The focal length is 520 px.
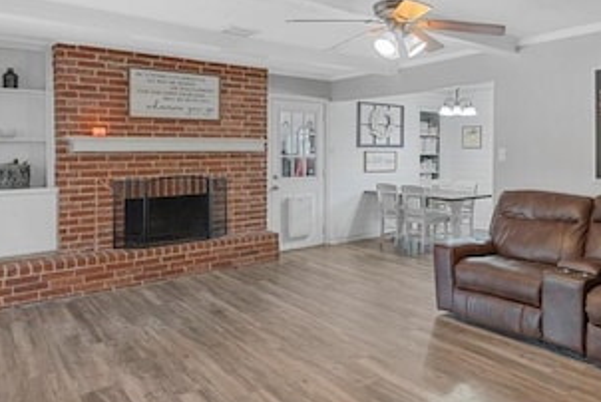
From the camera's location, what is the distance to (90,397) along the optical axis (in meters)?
3.20

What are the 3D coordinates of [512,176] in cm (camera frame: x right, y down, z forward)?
(198, -22, 456)

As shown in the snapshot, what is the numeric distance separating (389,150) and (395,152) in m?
0.12

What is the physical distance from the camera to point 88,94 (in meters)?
5.47

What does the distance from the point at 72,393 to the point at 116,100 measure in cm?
313

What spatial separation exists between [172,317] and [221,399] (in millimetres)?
1591

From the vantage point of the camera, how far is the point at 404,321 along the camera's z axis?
403 centimetres

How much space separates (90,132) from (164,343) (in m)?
2.49

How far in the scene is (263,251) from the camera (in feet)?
20.5

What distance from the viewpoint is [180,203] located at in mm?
6011

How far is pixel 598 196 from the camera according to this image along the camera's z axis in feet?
12.1

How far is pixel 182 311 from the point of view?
465 cm

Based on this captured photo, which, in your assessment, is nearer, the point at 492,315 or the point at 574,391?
the point at 574,391

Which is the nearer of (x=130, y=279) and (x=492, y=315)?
(x=492, y=315)

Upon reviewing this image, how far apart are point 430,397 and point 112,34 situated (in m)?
3.77

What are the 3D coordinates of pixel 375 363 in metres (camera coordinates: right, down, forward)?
(0.49, 0.99, 3.31)

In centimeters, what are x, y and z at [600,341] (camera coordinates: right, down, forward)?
(180, 86, 289)

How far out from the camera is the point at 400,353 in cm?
342

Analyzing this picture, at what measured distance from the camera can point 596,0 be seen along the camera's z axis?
3.08 m

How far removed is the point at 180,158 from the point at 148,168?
327 millimetres

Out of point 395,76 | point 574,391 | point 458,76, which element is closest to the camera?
point 574,391

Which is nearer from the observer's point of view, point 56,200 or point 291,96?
point 56,200

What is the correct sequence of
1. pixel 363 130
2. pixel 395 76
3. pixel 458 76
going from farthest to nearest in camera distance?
pixel 363 130 → pixel 395 76 → pixel 458 76
